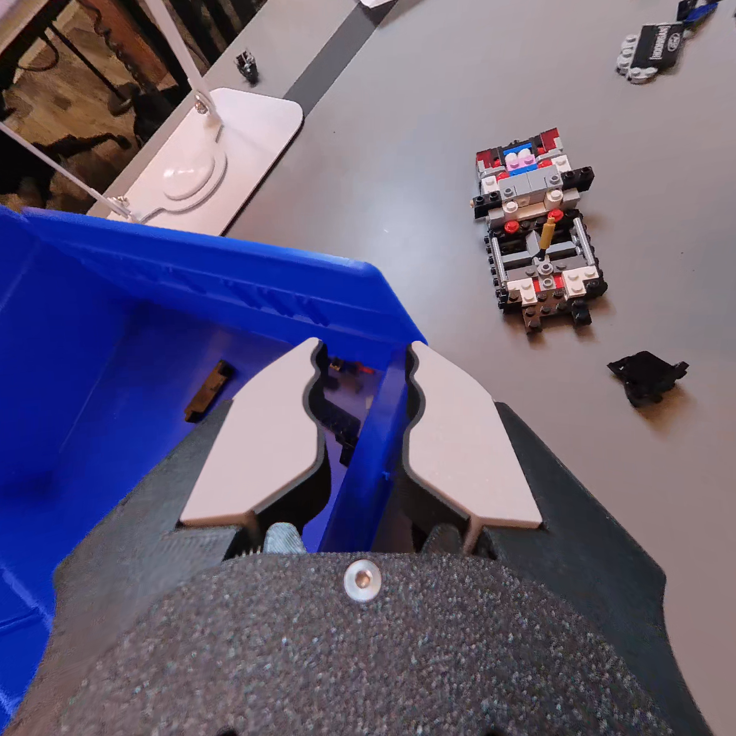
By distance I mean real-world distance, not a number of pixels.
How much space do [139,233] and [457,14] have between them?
1.110 ft

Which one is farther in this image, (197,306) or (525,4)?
(525,4)

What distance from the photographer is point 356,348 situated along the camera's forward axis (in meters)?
0.17

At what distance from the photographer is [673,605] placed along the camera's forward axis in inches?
5.24

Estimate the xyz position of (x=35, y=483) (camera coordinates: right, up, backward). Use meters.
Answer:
(-0.275, -0.095, -0.257)

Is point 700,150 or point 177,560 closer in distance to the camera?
point 177,560

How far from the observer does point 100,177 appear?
1782mm

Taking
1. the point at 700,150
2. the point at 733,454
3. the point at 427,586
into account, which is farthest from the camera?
the point at 700,150

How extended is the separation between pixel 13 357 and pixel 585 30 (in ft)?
1.60

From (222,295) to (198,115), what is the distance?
0.31 metres

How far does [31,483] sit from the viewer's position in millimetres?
255

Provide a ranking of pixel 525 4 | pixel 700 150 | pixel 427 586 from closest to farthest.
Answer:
pixel 427 586
pixel 700 150
pixel 525 4

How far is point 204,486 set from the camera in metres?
0.07

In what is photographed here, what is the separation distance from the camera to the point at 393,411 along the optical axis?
0.466 feet

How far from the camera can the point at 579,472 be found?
0.513 ft

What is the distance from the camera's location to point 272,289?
14.5 cm

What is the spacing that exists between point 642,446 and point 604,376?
3.8 cm

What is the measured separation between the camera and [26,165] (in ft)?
4.91

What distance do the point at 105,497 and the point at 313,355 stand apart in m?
0.24

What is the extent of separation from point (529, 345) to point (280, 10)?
494mm

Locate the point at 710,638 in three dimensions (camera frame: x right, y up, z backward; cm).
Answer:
(14.0, -11.1, -12.7)

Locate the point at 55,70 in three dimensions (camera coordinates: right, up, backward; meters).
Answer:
(-2.481, 2.372, -2.462)

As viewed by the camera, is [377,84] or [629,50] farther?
[377,84]
